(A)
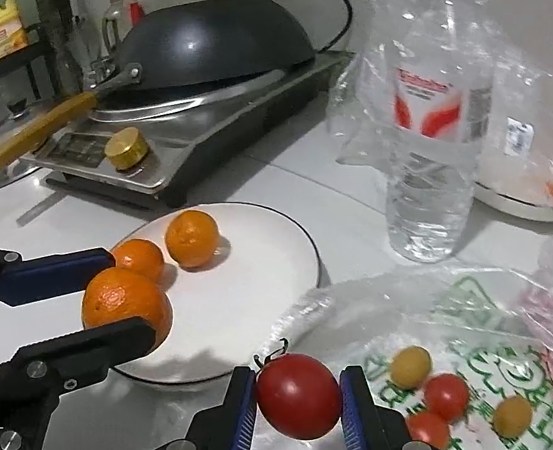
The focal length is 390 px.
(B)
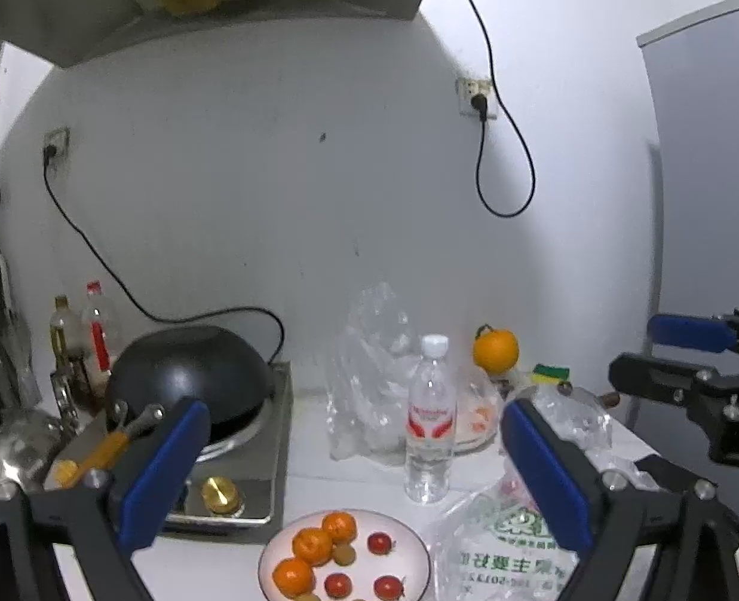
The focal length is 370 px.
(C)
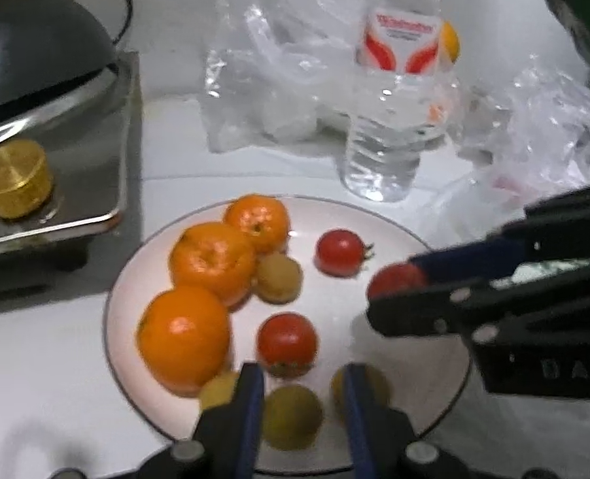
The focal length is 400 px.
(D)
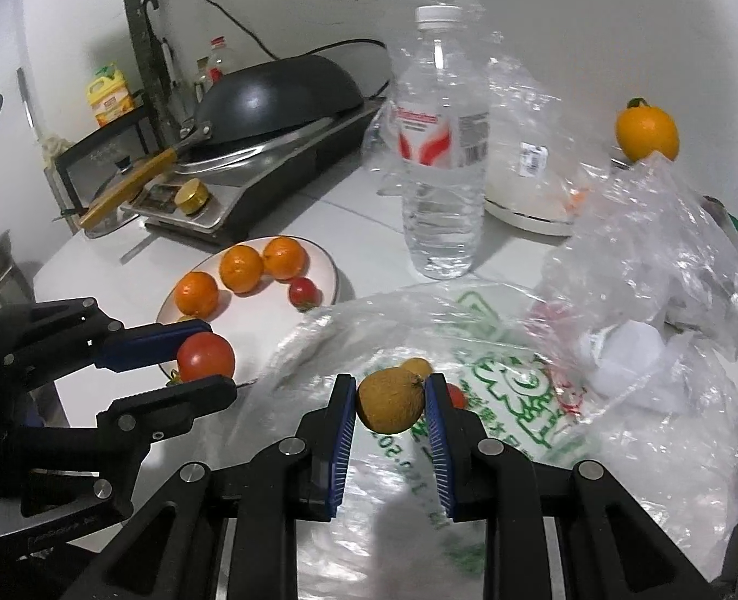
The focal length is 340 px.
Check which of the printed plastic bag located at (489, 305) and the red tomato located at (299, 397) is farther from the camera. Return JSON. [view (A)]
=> {"answer": "printed plastic bag"}
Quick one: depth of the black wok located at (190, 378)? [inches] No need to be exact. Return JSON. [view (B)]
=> {"answer_in": 19}
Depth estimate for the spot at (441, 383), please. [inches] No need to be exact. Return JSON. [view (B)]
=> {"answer_in": 16}
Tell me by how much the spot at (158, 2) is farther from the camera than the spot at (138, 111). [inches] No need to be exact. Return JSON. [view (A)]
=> {"answer_in": 9}
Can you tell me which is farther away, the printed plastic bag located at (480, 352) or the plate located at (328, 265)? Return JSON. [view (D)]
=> {"answer": "plate"}
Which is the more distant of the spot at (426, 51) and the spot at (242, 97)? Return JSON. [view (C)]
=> {"answer": "spot at (242, 97)"}
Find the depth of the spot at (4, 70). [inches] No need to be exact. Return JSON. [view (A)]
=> {"answer_in": 31}
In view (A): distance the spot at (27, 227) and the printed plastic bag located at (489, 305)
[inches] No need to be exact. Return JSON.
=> {"answer_in": 20}
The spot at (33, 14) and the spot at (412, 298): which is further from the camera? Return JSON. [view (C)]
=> {"answer": "spot at (33, 14)"}
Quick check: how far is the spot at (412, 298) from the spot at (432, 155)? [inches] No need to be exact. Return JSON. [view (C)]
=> {"answer_in": 13}
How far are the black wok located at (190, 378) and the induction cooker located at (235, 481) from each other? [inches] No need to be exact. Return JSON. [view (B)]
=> {"answer_in": 7}
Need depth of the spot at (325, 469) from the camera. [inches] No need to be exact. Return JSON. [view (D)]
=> {"answer_in": 3}
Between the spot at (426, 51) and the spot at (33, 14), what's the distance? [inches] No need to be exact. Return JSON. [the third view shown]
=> {"answer_in": 13}
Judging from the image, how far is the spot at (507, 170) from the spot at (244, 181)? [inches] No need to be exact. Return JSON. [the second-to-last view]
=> {"answer_in": 9}
